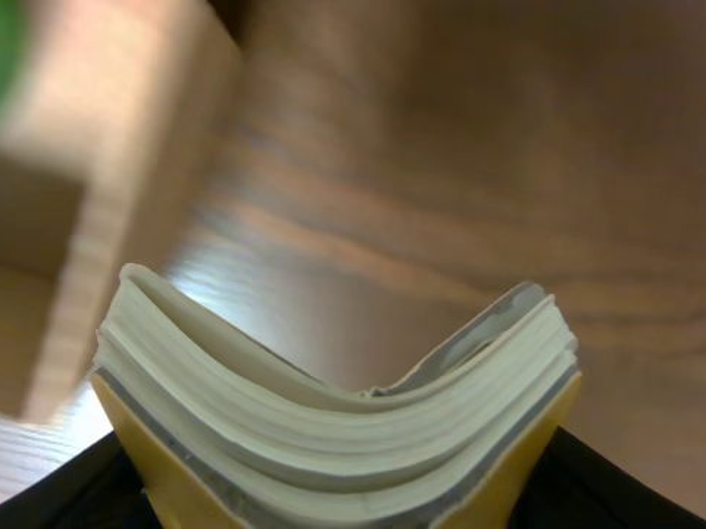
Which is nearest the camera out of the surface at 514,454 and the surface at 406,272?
The surface at 514,454 is closer to the camera.
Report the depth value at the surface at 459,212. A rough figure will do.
About 0.24 meters from the camera.
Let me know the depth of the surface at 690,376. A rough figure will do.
About 0.28 meters from the camera.
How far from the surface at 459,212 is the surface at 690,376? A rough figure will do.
Best guess: 0.18 meters.
